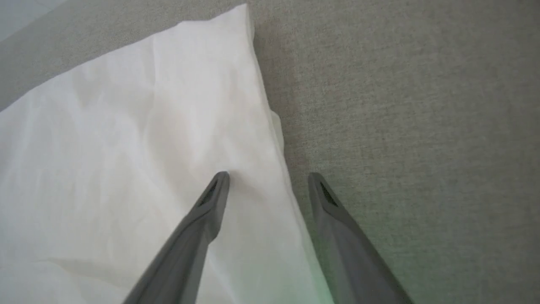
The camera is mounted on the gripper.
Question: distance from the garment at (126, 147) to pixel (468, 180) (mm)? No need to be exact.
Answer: About 198 mm, straight-line.

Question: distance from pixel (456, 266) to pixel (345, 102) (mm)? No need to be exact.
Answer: About 91 mm, straight-line.

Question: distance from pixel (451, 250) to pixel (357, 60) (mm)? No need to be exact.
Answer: About 106 mm, straight-line.

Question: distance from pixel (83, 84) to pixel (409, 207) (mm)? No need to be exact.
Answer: About 248 mm, straight-line.

